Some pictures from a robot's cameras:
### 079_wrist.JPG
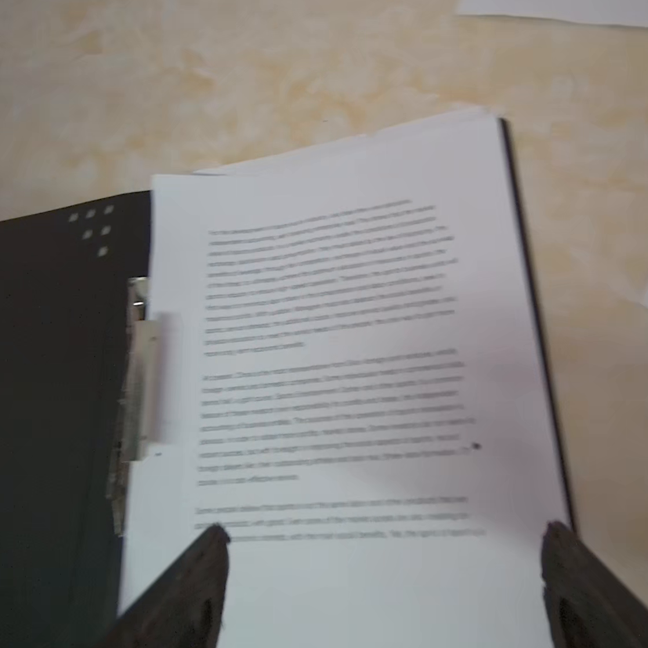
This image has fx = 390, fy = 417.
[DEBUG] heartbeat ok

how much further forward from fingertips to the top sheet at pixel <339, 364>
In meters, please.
about 0.113 metres
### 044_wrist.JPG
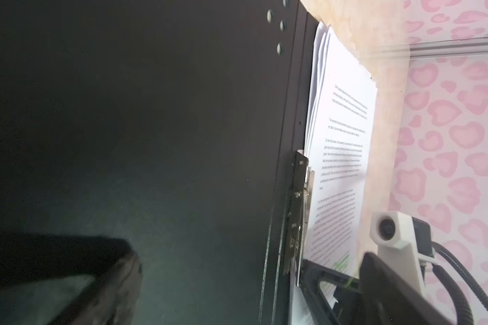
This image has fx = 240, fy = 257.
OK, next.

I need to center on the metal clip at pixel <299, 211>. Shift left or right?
right
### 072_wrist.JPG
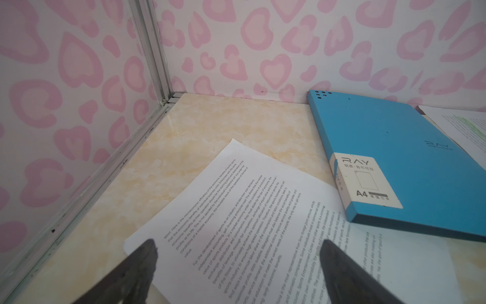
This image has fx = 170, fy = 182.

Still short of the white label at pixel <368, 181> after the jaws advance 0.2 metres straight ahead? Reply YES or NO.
NO
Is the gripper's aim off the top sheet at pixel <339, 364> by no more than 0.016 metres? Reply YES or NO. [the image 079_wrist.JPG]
NO
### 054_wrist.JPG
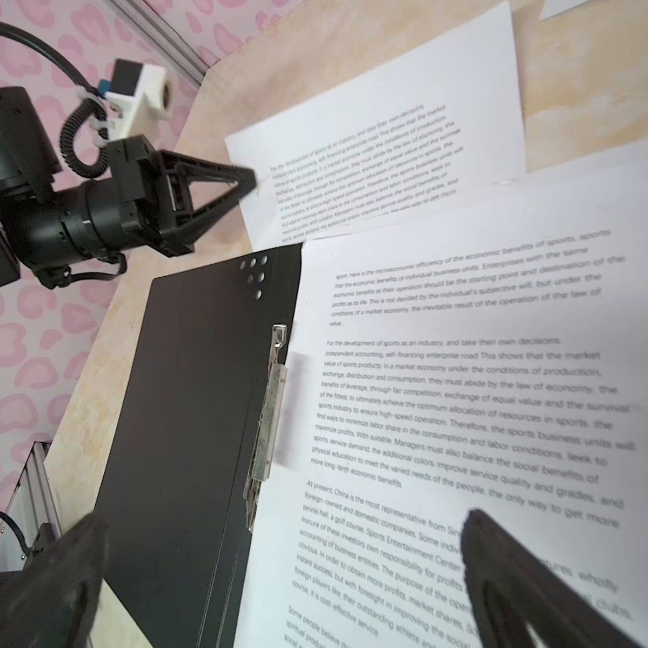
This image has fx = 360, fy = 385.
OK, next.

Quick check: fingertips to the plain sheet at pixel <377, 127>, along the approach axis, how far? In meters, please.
about 0.231 metres
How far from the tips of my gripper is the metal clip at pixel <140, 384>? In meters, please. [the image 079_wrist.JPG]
about 0.190 metres
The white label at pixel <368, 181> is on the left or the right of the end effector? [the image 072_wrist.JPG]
right
